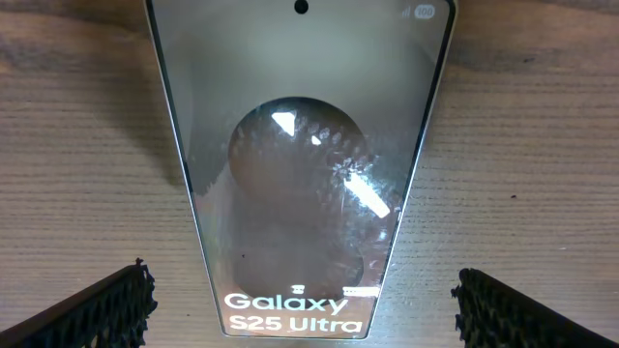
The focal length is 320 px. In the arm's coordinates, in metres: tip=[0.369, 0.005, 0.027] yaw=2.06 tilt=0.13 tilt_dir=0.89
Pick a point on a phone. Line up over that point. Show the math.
Phone: at (302, 77)
Going straight down, the gripper lands at: (306, 223)
Error right in the image ≈ -0.001 m
Error up in the image ≈ 0.055 m
Image right, in the arm's axes = (cos(yaw), sin(yaw)) = (cos(2.06), sin(2.06)) = (-0.470, 0.883)
Image up, in the arm's axes = (-sin(yaw), cos(yaw)) = (-0.883, -0.470)
Move = error right * image right + error up * image up = -0.001 * (-0.470, 0.883) + 0.055 * (-0.883, -0.470) = (-0.048, -0.027) m
Target = tip + move = (0.369, 0.005) + (-0.048, -0.027) = (0.321, -0.022) m
Length of the move = sqrt((-0.048)^2 + (-0.027)^2) = 0.055 m
Already lined up (within 0.02 m)? 0.055 >= 0.02, so no
